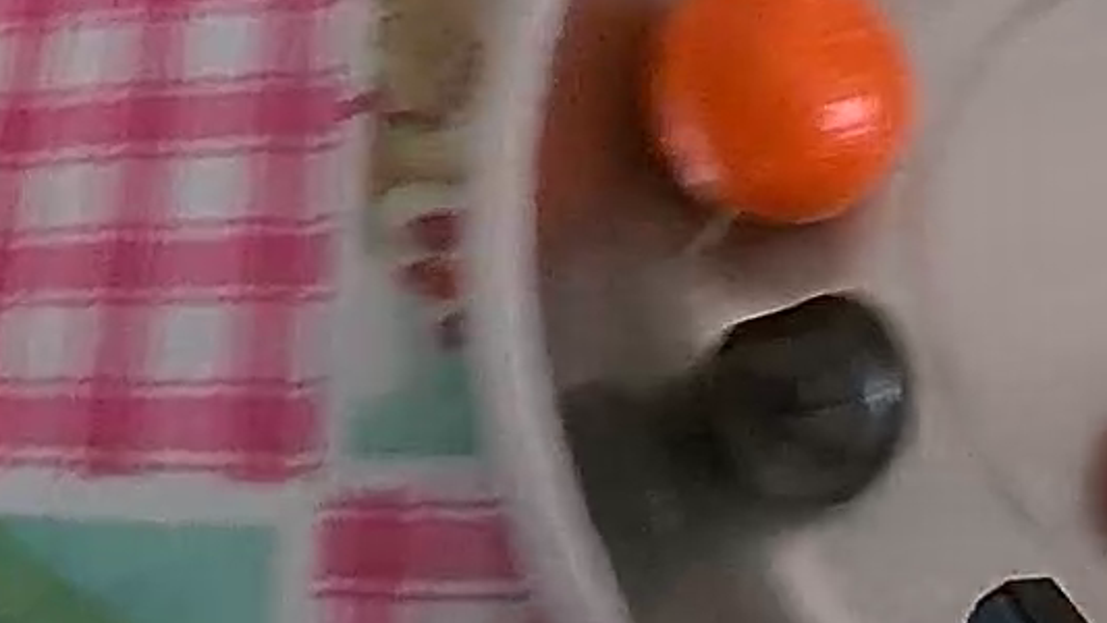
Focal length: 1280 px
> Considering only width, is the shiny dark fruit at (806, 397) too wide to pass between fingers opened to 54 millimetres?
No
> In which direction, left or right, would the shiny dark fruit at (806, 397) need to slide to be horizontally centred in this wrist-camera image?
left
